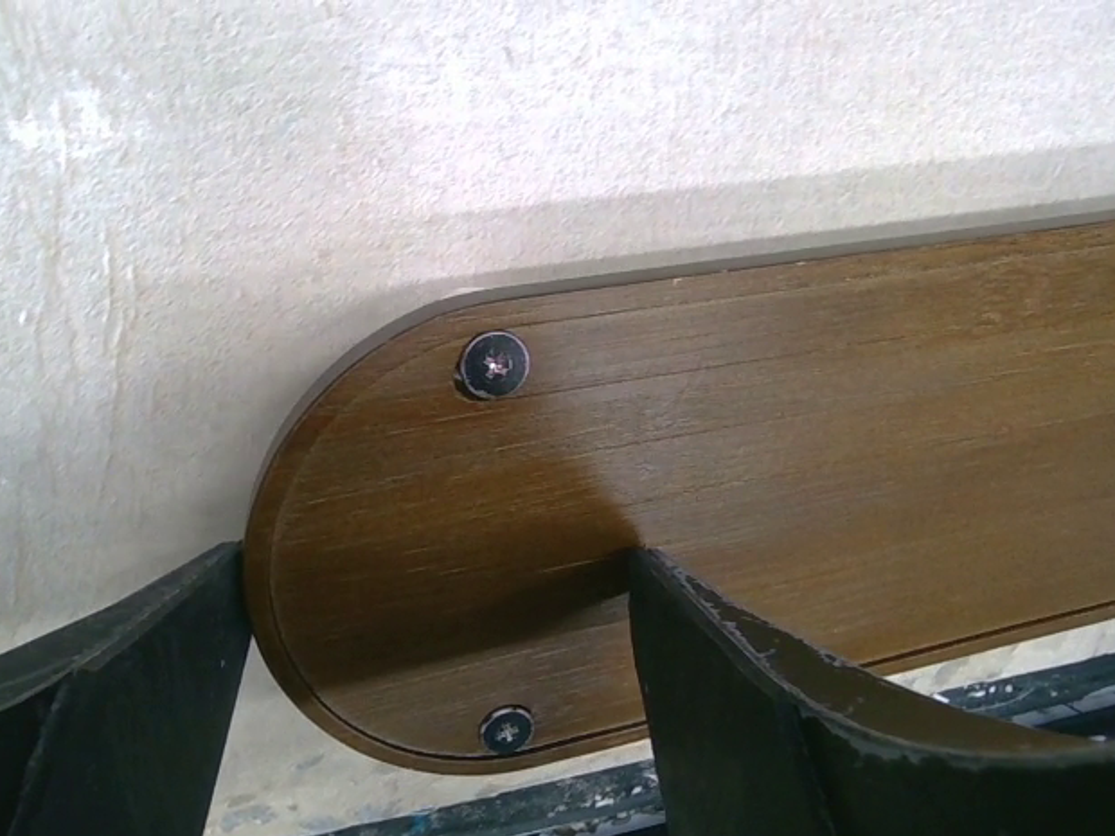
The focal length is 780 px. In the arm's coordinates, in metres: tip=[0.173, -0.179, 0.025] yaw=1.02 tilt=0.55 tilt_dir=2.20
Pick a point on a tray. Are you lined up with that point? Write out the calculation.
Tray: pixel (824, 414)
Spot straight below the gripper: (441, 563)
Gap right in the image ~ 0.076 m
Gap up in the image ~ 0.028 m
Image right, in the arm's axes = (cos(yaw), sin(yaw)) = (cos(1.02), sin(1.02)) = (0.523, 0.852)
Image up, in the arm's axes = (-sin(yaw), cos(yaw)) = (-0.852, 0.523)
Move = gap right * image right + gap up * image up = 0.076 * (0.523, 0.852) + 0.028 * (-0.852, 0.523) = (0.016, 0.079) m
Target = tip + move = (0.173, -0.179) + (0.016, 0.079) = (0.189, -0.100) m
Distance to move = sqrt(0.016**2 + 0.079**2) = 0.081 m
Lined up (within 0.02 m)? 0.081 >= 0.02, so no
